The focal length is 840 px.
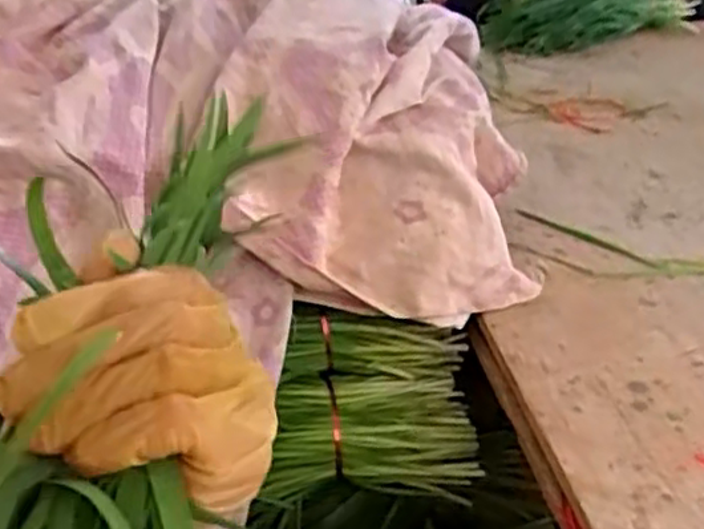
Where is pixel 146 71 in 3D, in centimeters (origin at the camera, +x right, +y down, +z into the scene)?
(-15.8, -14.8, 65.5)

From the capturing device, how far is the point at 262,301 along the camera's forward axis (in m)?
0.628

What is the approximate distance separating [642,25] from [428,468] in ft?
3.364

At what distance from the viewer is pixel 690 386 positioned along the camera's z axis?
0.580 meters

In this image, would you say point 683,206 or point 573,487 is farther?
point 683,206

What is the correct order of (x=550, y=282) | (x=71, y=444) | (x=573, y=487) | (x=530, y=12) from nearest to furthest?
(x=71, y=444) < (x=573, y=487) < (x=550, y=282) < (x=530, y=12)

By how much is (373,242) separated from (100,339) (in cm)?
40.8

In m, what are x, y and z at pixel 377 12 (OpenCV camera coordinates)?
(0.022, -0.211, 0.714)

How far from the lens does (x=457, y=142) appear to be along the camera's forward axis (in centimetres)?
68.2

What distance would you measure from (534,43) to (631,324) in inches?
31.71

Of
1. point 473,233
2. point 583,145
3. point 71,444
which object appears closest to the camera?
point 71,444

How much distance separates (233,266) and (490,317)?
202 mm

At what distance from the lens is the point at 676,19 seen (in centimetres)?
146.6

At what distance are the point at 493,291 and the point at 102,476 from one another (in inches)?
17.66

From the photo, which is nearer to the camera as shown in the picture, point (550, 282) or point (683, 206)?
point (550, 282)

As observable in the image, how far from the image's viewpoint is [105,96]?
2.094 feet

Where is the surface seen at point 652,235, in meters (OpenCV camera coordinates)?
(0.288, -0.027, 0.799)

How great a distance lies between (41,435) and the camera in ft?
0.803

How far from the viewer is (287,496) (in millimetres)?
683

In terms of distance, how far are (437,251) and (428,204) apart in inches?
1.49

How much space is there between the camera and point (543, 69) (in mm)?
1293

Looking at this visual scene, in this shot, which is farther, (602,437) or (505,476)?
(505,476)

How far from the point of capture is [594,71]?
1250 mm
